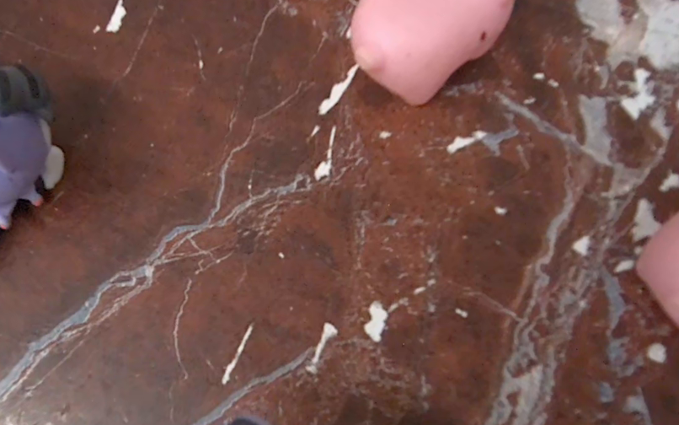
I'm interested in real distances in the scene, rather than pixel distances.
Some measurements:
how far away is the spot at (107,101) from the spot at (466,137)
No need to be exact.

Roughly 103mm.

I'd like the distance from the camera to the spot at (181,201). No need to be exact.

Roughly 155mm.

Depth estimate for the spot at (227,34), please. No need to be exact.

Roughly 172mm.

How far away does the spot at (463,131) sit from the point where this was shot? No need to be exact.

Roughly 160mm.

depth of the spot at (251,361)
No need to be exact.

Roughly 141mm.

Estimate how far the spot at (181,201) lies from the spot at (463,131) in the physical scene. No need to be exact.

Roughly 78mm.

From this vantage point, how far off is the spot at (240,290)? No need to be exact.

Roughly 147mm.

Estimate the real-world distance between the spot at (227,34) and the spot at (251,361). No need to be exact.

Roughly 91mm.

